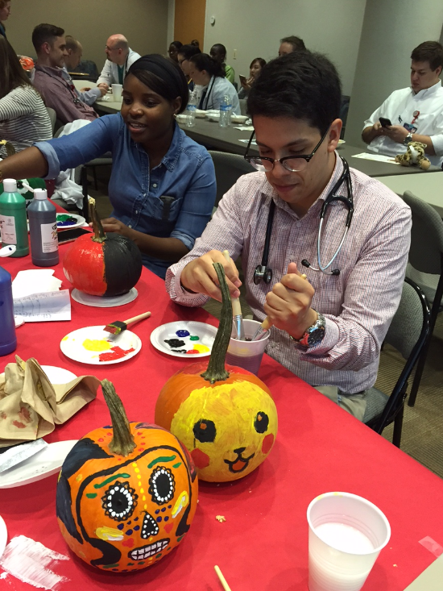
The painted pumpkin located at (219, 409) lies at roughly 87.2 centimeters from the camera.
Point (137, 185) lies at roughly 176.6 centimeters from the camera.
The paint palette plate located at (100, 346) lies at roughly 116.4 centimeters from the camera.
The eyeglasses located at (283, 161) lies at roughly 118.7 centimeters from the camera.
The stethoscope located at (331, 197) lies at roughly 126.6 centimeters from the camera.
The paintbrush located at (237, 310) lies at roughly 108.9 centimeters from the camera.
